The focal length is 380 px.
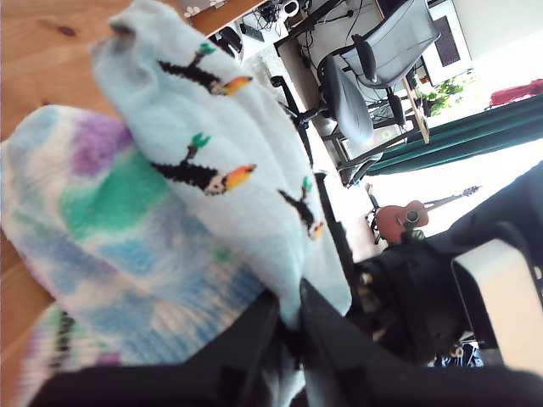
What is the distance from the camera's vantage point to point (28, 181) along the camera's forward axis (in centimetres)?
15.5

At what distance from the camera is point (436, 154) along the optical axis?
3595mm

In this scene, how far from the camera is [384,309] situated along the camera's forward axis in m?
0.214

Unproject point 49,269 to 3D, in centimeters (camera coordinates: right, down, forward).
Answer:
(-9.5, 2.5, 16.1)

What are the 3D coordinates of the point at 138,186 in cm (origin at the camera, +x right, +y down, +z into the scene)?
(-5.4, -0.9, 15.0)

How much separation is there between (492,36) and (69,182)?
404.1cm

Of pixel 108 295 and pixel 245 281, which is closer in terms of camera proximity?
pixel 245 281

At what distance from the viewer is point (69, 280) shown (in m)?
0.161

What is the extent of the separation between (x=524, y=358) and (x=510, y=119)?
3716 mm

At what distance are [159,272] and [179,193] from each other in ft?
0.116

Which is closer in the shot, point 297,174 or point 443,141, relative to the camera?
point 297,174

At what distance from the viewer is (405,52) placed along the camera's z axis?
2.559 m

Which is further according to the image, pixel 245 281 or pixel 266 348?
pixel 245 281

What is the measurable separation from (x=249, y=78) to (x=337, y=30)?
3443mm

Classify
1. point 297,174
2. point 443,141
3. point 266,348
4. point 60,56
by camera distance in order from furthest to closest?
point 443,141 > point 60,56 > point 297,174 > point 266,348

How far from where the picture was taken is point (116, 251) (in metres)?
0.149

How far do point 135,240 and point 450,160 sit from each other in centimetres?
376.6

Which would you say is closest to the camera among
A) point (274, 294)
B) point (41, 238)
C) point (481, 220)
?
point (274, 294)

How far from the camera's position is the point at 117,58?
144 millimetres

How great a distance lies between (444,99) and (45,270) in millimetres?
4060

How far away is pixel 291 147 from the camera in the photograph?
143 mm

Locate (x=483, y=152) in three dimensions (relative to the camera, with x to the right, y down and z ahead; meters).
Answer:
(1.807, -0.494, 3.390)

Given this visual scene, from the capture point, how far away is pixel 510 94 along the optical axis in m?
3.492
